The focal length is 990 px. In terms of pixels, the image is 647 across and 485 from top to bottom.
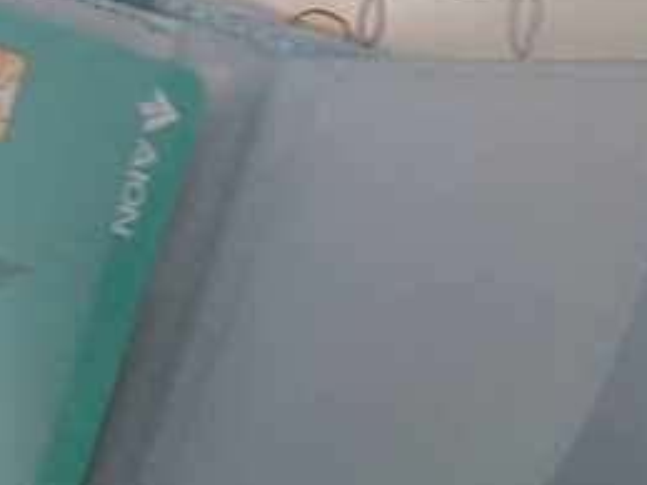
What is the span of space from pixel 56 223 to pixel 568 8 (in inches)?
2.90

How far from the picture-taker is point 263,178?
0.125 m

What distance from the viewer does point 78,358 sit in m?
0.123

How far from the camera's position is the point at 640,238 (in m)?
0.116

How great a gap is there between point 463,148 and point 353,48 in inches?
1.00

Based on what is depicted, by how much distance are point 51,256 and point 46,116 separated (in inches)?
0.70

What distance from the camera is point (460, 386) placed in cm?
11.4

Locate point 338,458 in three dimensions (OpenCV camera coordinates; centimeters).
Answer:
(0.2, 2.5, 11.4)

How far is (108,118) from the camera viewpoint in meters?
0.124

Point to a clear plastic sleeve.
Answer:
(435, 313)

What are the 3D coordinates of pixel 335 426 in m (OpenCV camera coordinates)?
(0.001, 0.021, 0.115)

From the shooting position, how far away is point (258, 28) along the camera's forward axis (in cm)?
13.0

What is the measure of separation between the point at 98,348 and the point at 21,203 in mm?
21

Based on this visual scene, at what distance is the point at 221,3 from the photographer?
0.131 m

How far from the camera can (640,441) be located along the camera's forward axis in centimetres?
13.0
